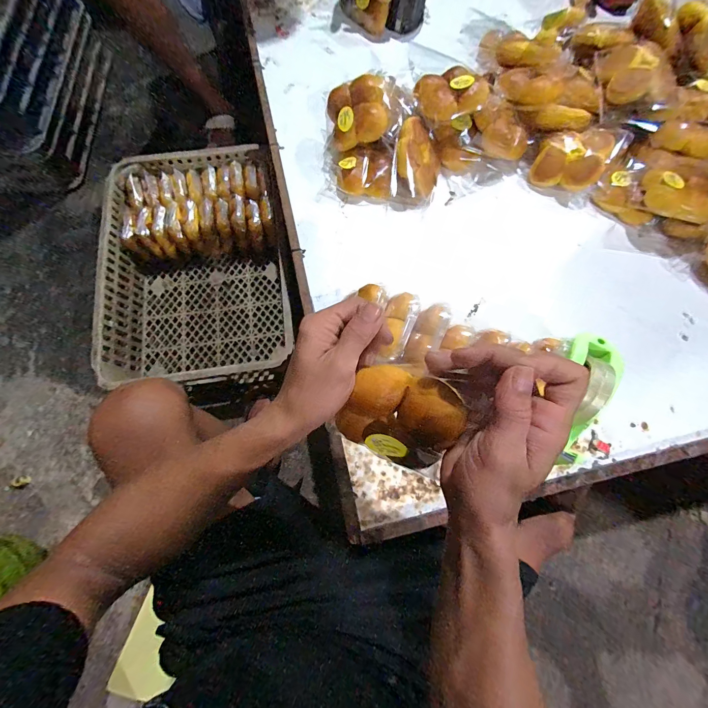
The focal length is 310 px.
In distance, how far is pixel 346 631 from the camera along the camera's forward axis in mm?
377

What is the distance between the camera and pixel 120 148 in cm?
97.8

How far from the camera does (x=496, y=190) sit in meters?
0.588

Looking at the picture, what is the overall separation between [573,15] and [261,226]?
2.499 feet

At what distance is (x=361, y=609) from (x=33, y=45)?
4.314ft

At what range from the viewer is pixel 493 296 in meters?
0.531

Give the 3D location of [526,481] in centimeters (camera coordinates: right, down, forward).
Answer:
(10.4, 7.7, 18.5)

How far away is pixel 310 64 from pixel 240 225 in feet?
1.238

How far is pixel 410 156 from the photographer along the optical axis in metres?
0.515

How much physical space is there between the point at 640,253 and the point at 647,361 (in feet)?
0.660

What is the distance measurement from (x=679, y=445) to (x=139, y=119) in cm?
150.8

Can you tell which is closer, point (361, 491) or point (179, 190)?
point (361, 491)

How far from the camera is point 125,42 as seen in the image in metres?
0.799

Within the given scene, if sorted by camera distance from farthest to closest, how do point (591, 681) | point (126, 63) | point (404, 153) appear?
point (126, 63)
point (591, 681)
point (404, 153)

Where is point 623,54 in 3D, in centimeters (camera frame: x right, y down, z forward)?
(48.6, -54.0, 55.3)

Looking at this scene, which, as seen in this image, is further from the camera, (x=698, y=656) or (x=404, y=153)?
(x=698, y=656)

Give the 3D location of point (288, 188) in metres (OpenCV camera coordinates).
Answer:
(-0.121, -0.307, 0.569)

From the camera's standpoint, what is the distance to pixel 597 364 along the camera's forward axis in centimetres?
38.6

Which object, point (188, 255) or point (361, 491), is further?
point (188, 255)

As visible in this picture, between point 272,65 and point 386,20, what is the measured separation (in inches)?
10.85

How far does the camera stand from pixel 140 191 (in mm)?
757

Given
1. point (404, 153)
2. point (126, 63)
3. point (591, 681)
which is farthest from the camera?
point (126, 63)

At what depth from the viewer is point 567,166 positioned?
55.5cm
